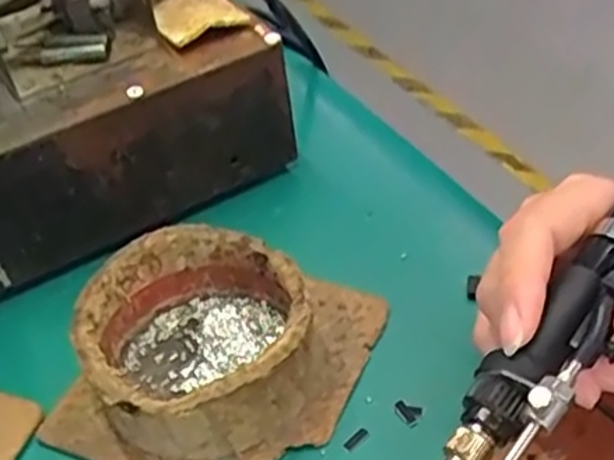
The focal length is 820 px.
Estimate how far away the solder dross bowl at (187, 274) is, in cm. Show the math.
Opposite edges: (73, 318), (310, 318)
Actual span ~ 8.8 cm
Span in pixels = 310 - 73 = 237 px
Distance from the camera = focal length * actual span / span in pixels = 820 * 8.8 / 237 = 30.4 cm
